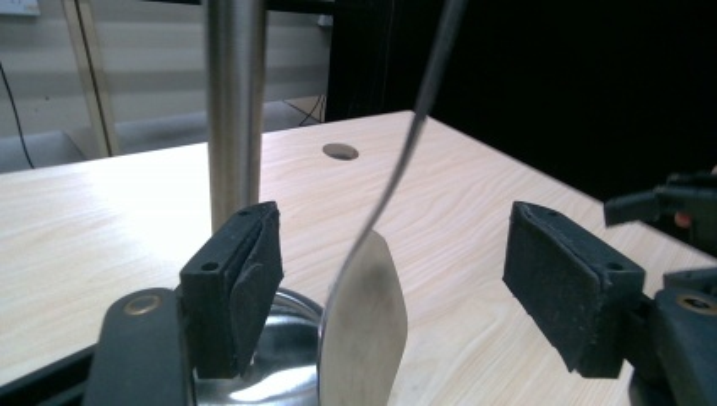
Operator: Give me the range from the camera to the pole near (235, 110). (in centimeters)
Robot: 11.6cm.
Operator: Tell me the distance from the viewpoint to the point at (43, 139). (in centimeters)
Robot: 118.1cm.
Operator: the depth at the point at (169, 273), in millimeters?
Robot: 272mm.
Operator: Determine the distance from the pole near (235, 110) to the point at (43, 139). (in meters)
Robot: 1.459m.
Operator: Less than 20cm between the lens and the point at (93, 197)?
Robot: No.
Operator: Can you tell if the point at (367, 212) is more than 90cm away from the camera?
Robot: No.
